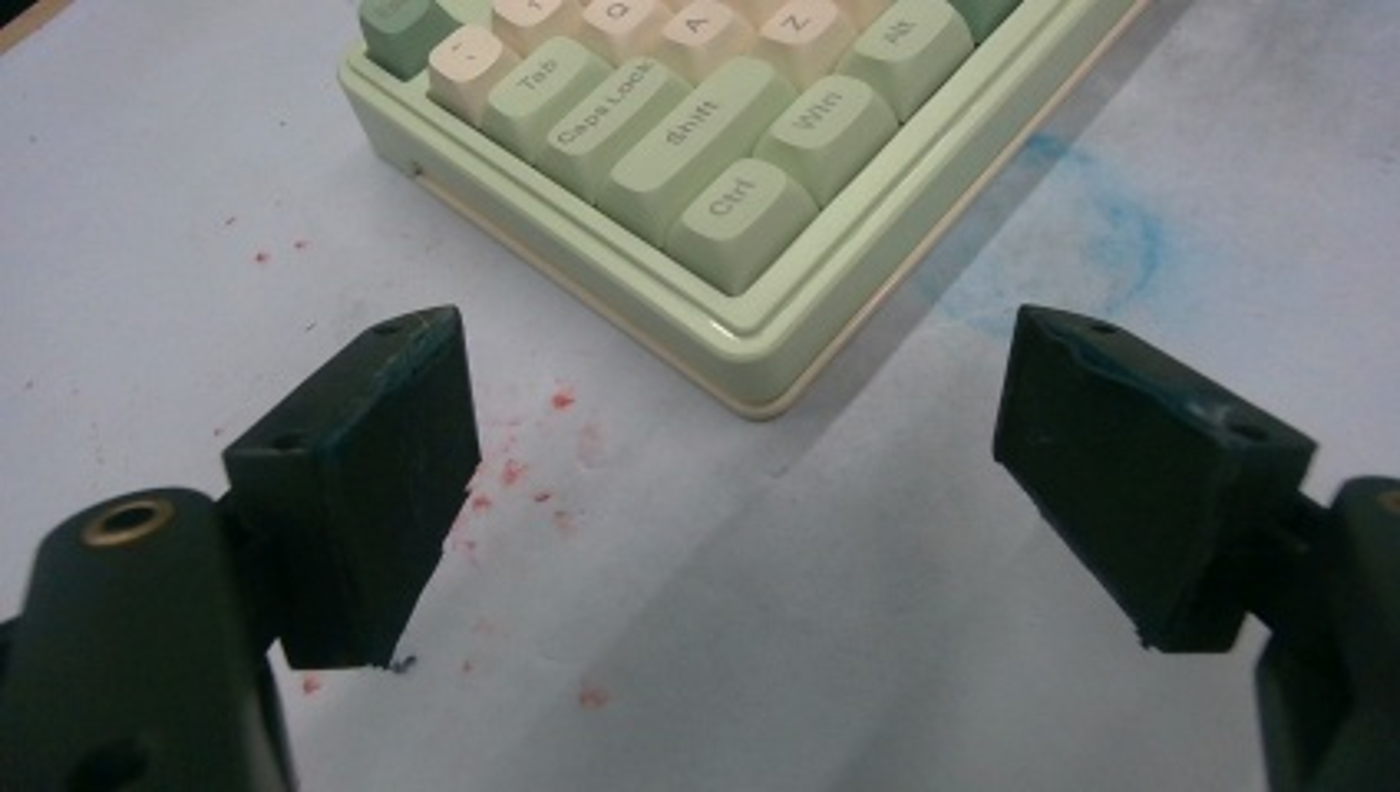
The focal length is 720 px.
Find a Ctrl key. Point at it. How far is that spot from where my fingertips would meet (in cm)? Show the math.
Where the fingertips would meet: pixel (732, 365), depth ≈ 10.8 cm
Ctrl key: pixel (737, 229), depth ≈ 12.0 cm
Ahead = object depth - fingertip depth = 12.0 - 10.8 = 1.2 cm
Right of the fingertips ≈ 0.1 cm
Down from the fingertips ≈ -2.3 cm
Distance = √(ahead² + right² + down²) = √(1.2² + 0.1² + (-2.3)²) = 2.6 cm
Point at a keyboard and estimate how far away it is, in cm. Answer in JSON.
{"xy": [721, 156], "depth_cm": 13.1}
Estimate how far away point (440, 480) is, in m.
0.093
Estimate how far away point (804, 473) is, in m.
0.128
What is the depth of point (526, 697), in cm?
12.1
